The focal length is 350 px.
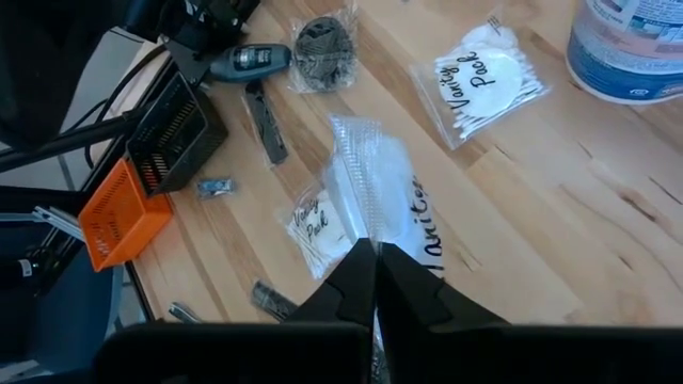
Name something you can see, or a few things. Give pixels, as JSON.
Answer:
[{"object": "held packet", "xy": [367, 197]}]

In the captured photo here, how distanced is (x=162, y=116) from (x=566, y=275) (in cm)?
55.1

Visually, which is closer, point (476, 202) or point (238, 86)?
point (476, 202)

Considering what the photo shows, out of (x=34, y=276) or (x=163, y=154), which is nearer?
(x=163, y=154)

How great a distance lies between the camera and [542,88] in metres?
0.31

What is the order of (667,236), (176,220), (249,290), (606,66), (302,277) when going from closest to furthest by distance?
(606,66)
(667,236)
(302,277)
(249,290)
(176,220)

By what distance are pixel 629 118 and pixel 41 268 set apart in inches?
37.43

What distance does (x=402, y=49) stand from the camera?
37.9 cm

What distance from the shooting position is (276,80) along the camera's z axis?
1.515 feet

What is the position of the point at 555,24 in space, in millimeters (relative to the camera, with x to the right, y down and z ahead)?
(192, -153, 309)

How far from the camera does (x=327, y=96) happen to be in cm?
42.3

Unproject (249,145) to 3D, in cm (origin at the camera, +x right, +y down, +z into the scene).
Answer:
(-12.8, -6.6, 47.7)

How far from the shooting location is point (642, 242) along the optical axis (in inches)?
10.57

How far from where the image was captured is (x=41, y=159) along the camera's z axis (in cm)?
49.1

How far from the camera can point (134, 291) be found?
1.896 ft

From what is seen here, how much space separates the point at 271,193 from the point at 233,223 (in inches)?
3.06

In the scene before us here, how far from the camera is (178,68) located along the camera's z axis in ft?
1.81

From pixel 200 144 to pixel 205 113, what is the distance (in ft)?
0.14
